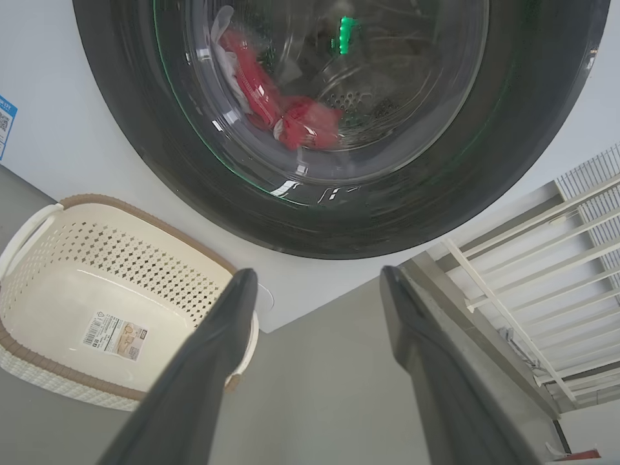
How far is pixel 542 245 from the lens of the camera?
1.40 metres

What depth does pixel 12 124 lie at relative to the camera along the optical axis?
40.1 cm

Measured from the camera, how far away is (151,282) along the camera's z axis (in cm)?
51.9

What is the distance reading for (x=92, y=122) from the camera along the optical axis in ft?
1.27

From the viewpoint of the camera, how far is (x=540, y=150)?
0.28 metres

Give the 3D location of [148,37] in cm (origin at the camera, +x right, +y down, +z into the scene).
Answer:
(-15.6, -18.9, 31.3)

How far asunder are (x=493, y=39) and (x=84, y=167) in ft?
1.63

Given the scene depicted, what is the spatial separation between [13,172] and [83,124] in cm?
16.6

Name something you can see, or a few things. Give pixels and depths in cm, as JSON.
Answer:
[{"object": "white slatted rack", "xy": [582, 258], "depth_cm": 136.4}, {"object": "door", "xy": [130, 129], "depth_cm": 35.1}]

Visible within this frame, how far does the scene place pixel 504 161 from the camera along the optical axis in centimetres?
30.2

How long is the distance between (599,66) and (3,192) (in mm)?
737

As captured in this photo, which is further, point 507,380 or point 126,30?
point 507,380

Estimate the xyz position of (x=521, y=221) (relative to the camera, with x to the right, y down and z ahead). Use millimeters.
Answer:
(949, -47, 1388)

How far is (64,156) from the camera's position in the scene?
423 mm

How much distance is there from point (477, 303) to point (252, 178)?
1631 millimetres

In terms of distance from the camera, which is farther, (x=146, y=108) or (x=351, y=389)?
(x=351, y=389)

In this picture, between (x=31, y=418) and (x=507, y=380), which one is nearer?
(x=31, y=418)

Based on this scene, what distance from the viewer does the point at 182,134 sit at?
36.4cm
